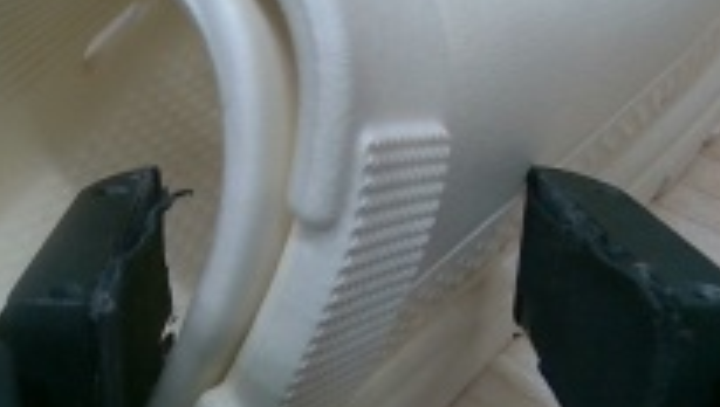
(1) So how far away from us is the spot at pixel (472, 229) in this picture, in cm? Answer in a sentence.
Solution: The distance between the lens and the spot at pixel (472, 229) is 9.2 cm.
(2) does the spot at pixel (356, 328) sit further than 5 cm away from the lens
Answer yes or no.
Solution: Yes.
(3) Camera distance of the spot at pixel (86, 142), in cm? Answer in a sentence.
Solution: The range from the camera to the spot at pixel (86, 142) is 15.6 cm.
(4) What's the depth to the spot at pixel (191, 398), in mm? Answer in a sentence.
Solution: From the lens, the spot at pixel (191, 398) is about 72 mm away.
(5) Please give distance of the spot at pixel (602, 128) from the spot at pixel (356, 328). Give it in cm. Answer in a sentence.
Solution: A straight line from the spot at pixel (602, 128) to the spot at pixel (356, 328) would be 4.2 cm long.
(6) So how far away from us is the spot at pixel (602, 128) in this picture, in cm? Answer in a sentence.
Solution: The distance from the camera to the spot at pixel (602, 128) is 10.0 cm.
